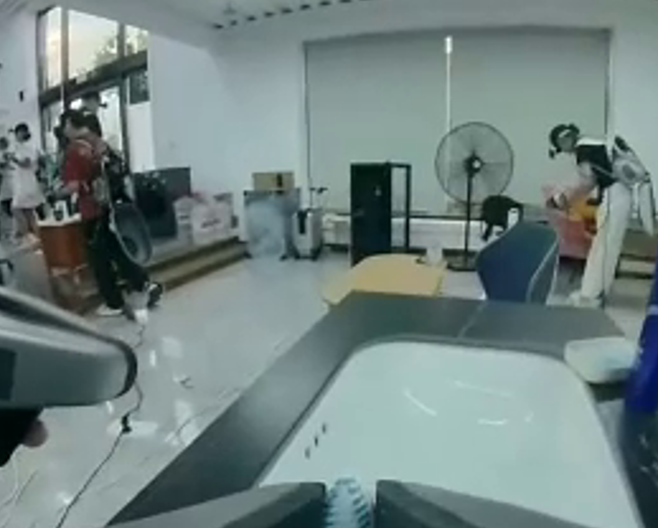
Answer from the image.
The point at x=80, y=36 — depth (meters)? Somewhere near 5.542 meters.
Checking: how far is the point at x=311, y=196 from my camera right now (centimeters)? Roughly 474.5 centimeters.
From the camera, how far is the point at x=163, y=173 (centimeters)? Somewhere near 451.6 centimeters.
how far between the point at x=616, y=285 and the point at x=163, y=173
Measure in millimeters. Around 5042 millimeters.
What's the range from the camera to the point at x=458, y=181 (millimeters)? I'd estimate 3729 millimeters.
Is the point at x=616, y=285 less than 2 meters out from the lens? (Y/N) N.
